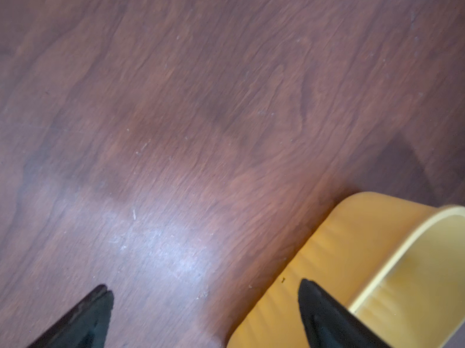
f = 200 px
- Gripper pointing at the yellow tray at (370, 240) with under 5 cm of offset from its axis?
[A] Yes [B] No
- B
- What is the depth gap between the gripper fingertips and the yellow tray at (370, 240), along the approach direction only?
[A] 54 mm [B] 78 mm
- A
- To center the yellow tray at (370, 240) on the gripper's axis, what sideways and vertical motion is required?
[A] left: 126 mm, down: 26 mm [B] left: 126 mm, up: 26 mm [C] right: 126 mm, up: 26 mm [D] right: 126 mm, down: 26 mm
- D
